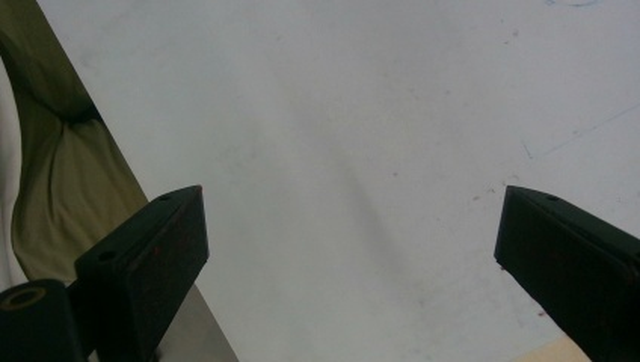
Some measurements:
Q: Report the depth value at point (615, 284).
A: 61 millimetres.
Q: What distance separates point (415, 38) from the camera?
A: 219 millimetres.
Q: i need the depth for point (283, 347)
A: 240 millimetres.
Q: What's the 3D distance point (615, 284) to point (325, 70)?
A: 196 millimetres.
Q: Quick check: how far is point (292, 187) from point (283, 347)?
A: 118 millimetres.
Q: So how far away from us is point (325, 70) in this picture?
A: 224 millimetres.
